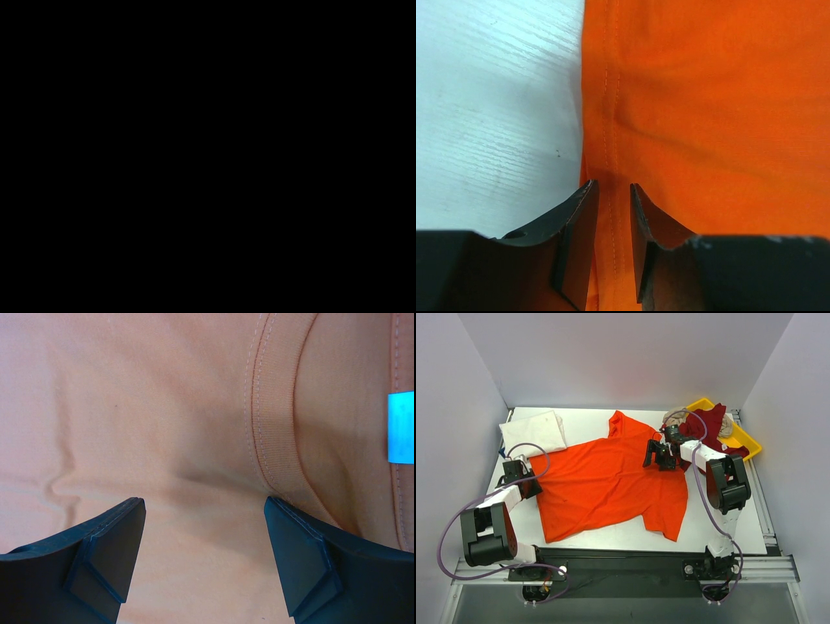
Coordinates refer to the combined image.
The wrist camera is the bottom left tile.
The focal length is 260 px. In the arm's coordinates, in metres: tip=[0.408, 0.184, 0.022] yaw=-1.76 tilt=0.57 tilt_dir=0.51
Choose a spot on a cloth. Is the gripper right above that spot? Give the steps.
Cloth: at (162, 410)
Spot straight below the gripper: (210, 487)
Error right in the picture ≈ -0.033 m
Error up in the picture ≈ 0.046 m
Picture right, in the arm's axes = (cos(yaw), sin(yaw)) = (cos(-1.76), sin(-1.76)) = (-0.188, -0.982)
Picture up, in the arm's axes = (-sin(yaw), cos(yaw)) = (0.982, -0.188)
Move = error right × picture right + error up × picture up = -0.033 × (-0.188, -0.982) + 0.046 × (0.982, -0.188) = (0.051, 0.024) m
Goal = tip + move = (0.408, 0.184) + (0.051, 0.024) = (0.459, 0.208) m
Distance to move = √(0.051² + 0.024²) = 0.056 m
Lined up (within 0.02 m)? 0.056 ≥ 0.02, so no
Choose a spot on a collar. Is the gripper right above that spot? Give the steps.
Collar: at (275, 442)
Spot straight below the gripper: (210, 487)
Error right in the picture ≈ 0.036 m
Error up in the picture ≈ 0.035 m
Picture right, in the arm's axes = (cos(yaw), sin(yaw)) = (cos(-1.76), sin(-1.76)) = (-0.188, -0.982)
Picture up, in the arm's axes = (-sin(yaw), cos(yaw)) = (0.982, -0.188)
Move = error right × picture right + error up × picture up = 0.036 × (-0.188, -0.982) + 0.035 × (0.982, -0.188) = (0.028, -0.042) m
Goal = tip + move = (0.408, 0.184) + (0.028, -0.042) = (0.436, 0.142) m
Distance to move = √(0.028² + (-0.042)²) = 0.050 m
Lined up (within 0.02 m)? 0.050 ≥ 0.02, so no
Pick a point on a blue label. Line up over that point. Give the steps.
Blue label: at (400, 426)
Spot straight below the gripper: (210, 487)
Error right in the picture ≈ 0.087 m
Error up in the picture ≈ 0.051 m
Picture right, in the arm's axes = (cos(yaw), sin(yaw)) = (cos(-1.76), sin(-1.76)) = (-0.188, -0.982)
Picture up, in the arm's axes = (-sin(yaw), cos(yaw)) = (0.982, -0.188)
Move = error right × picture right + error up × picture up = 0.087 × (-0.188, -0.982) + 0.051 × (0.982, -0.188) = (0.034, -0.095) m
Goal = tip + move = (0.408, 0.184) + (0.034, -0.095) = (0.442, 0.089) m
Distance to move = √(0.034² + (-0.095)²) = 0.101 m
Lined up before the move (within 0.02 m)? 0.101 ≥ 0.02, so no
